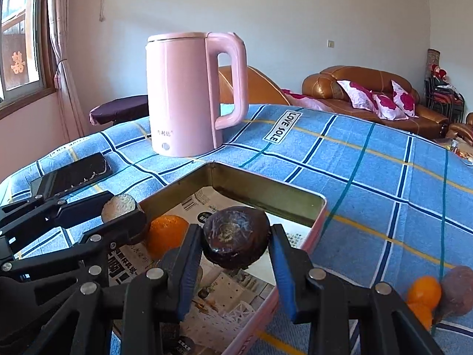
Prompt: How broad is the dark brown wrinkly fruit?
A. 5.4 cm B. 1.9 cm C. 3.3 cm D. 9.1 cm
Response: C

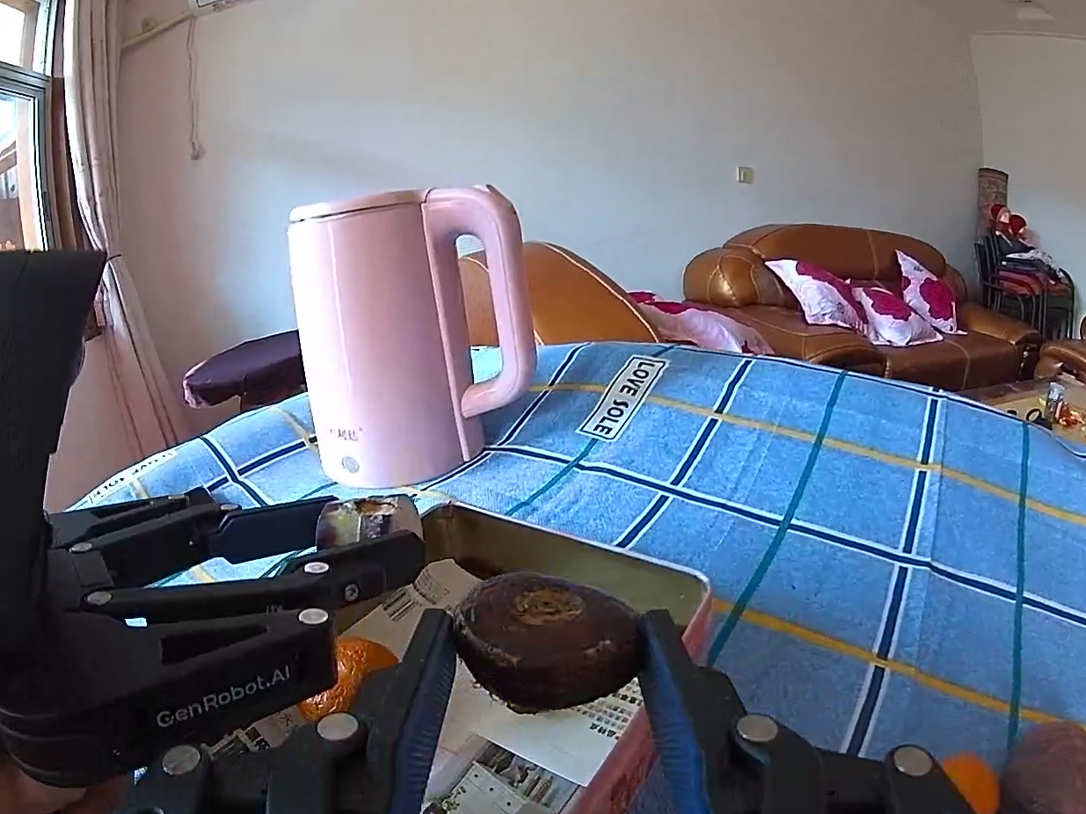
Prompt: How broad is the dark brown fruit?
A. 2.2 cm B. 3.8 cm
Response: B

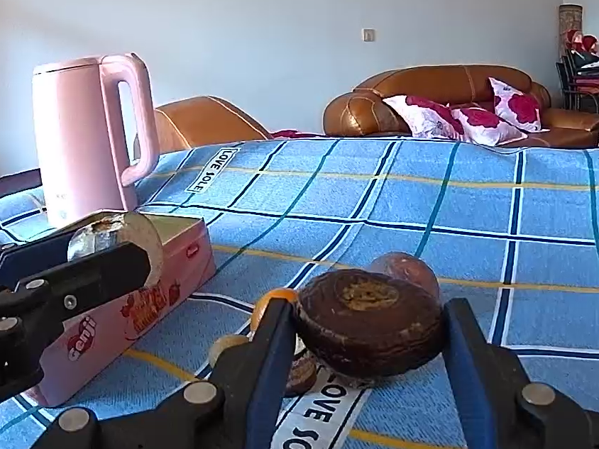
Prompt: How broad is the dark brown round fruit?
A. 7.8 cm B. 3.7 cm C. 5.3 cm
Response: B

